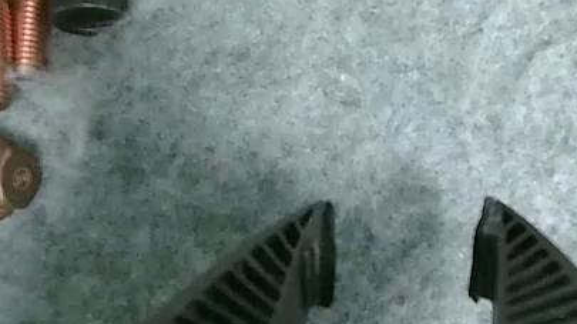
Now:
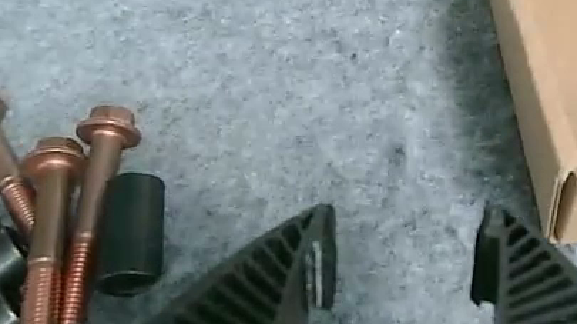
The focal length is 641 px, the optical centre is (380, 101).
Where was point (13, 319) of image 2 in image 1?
out of view
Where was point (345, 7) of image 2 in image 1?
out of view
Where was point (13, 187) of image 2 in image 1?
out of view
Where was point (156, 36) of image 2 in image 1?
out of view
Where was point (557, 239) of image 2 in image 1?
out of view
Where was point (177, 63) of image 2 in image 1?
out of view
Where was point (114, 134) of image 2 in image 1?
out of view
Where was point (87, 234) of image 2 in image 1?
out of view
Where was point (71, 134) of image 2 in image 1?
out of view
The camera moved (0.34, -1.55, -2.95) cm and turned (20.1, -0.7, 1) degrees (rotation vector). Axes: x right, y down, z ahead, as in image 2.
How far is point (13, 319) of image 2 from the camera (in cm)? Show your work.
Same point in image 1: out of view, so can't triangulate
Depth ≈ 17.6 cm
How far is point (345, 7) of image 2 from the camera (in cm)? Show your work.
Same point in image 1: out of view, so can't triangulate
Depth ≈ 25.1 cm
